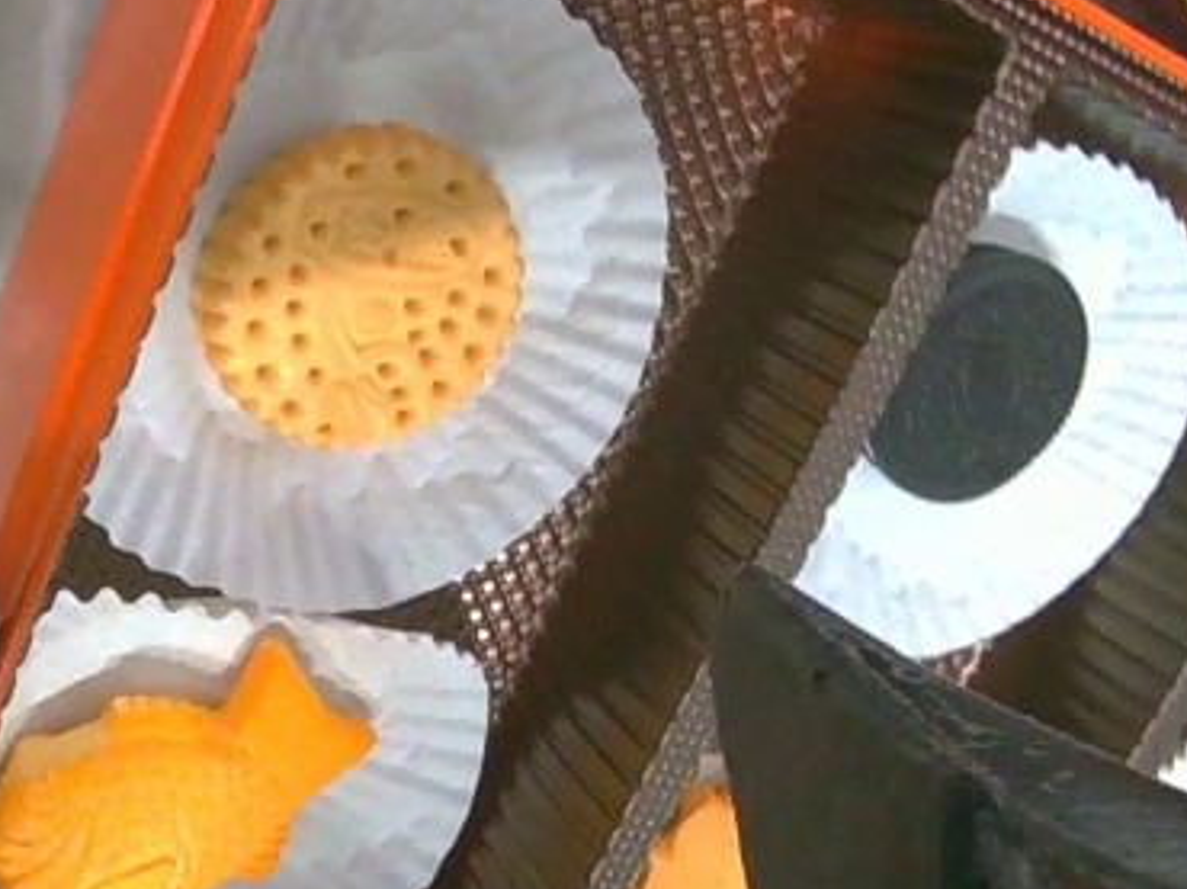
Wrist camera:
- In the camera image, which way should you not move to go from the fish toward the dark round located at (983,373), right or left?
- Left
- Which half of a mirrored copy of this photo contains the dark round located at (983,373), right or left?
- Left
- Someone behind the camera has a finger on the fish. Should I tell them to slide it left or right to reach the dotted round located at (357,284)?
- Right
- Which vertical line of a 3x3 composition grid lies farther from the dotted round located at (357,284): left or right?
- Right
